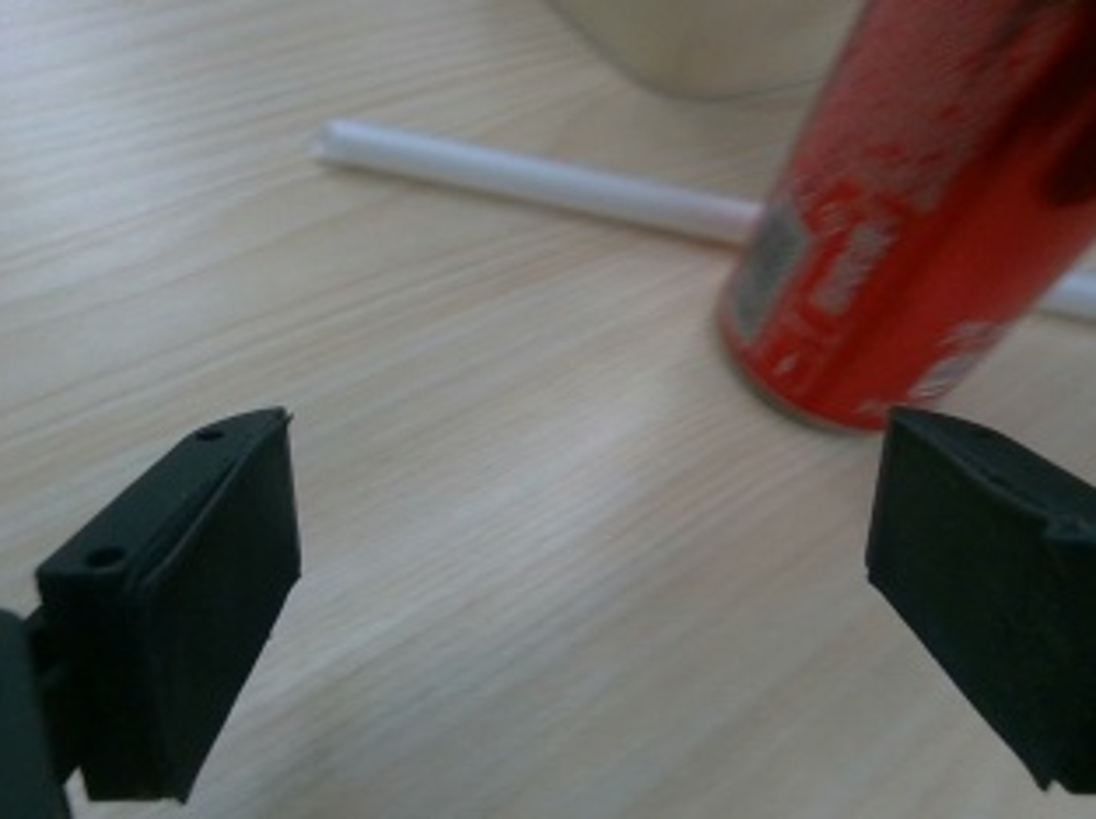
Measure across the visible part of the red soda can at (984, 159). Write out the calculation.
True size ~ 5.4 cm
Opposite edges: (850, 32), (1081, 251)
Apparent size = sqrt((1081 - 850)**2 + (251 - 32)**2) = 318 px
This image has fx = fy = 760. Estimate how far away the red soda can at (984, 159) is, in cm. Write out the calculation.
Depth = focal length * true size / apparent size = 760 * 5.4 / 318 = 12.9 cm
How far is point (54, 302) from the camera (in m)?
0.17
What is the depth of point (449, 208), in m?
0.20
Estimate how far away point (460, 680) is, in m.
0.13
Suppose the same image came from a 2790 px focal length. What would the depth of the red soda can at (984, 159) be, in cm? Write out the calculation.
Depth = focal length * true size / apparent size = 2790 * 5.4 / 318 = 47.4 cm
